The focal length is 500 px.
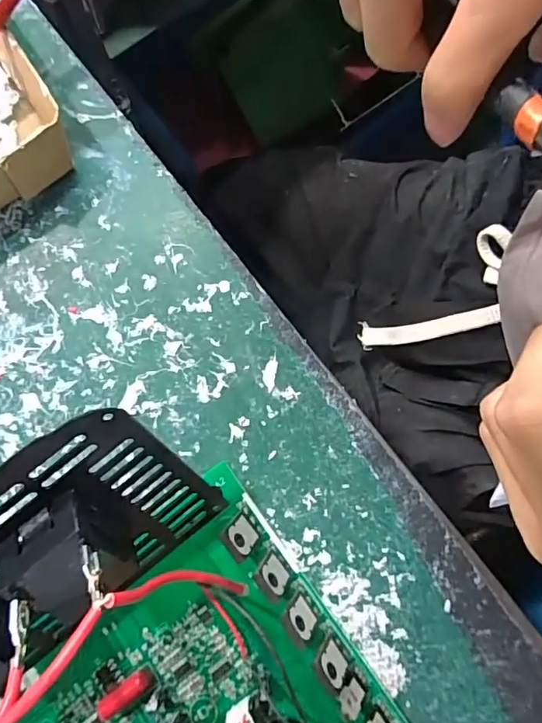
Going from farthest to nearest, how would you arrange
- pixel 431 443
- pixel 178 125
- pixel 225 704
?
pixel 178 125
pixel 431 443
pixel 225 704

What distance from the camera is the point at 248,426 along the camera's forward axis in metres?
0.26

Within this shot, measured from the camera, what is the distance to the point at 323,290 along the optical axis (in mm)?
517

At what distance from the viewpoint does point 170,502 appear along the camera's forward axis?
216 mm

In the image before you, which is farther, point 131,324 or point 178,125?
point 178,125

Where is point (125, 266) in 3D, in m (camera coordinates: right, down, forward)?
(-0.079, -0.053, 0.265)

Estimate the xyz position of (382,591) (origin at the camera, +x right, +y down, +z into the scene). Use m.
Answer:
(0.052, 0.107, 0.257)

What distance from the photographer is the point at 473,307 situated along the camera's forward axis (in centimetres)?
42.5

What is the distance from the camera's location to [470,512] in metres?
0.45

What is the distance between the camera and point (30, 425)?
256mm

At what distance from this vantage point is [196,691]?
0.24 meters

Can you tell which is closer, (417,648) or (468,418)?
(417,648)

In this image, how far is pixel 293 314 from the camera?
53.8 centimetres

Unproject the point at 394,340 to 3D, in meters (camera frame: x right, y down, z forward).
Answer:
(0.113, -0.023, 0.473)

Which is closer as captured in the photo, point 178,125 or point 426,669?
point 426,669

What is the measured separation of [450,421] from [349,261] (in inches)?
7.18

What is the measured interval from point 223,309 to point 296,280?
28.5cm

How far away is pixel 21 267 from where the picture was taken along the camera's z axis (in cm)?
26.3

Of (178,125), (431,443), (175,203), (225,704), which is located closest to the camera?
(225,704)

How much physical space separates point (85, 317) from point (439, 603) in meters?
0.23

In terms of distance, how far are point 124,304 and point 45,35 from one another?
6.88 inches

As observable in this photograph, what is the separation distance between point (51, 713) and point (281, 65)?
2.949 feet
